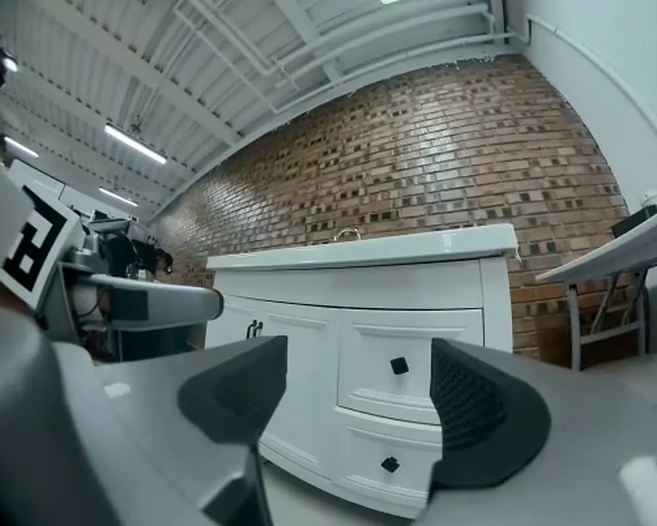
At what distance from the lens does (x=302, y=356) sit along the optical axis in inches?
18.51

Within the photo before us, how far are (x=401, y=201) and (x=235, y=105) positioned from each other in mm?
2608

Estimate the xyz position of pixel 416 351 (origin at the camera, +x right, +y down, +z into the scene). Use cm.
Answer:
(15.8, 16.8, 33.1)

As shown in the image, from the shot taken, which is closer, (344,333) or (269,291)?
(344,333)

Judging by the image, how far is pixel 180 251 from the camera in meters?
2.711

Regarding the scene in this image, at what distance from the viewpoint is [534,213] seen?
0.524m

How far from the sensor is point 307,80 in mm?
1533

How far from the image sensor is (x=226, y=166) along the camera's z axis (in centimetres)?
246.4

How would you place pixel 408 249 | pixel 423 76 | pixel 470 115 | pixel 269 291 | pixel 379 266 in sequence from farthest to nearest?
1. pixel 423 76
2. pixel 470 115
3. pixel 269 291
4. pixel 379 266
5. pixel 408 249

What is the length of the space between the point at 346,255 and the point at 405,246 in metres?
0.127

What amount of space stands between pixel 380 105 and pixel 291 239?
1154 mm

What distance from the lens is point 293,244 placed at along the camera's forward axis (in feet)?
4.122

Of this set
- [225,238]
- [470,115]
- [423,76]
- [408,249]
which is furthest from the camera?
[225,238]

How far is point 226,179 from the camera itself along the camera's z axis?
7.479ft

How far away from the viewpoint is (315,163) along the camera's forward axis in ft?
4.390

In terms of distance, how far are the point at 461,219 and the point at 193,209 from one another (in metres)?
3.519

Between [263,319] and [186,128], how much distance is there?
11.954ft

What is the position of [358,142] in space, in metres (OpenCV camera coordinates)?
(0.183, -0.789, 1.145)

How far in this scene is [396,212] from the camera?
35.28 inches

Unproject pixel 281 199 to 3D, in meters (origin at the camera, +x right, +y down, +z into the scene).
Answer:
(-0.367, -0.483, 1.456)

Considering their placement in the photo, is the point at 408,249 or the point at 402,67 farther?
the point at 402,67

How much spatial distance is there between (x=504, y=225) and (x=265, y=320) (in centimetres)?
62.0

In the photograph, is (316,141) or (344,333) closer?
(344,333)
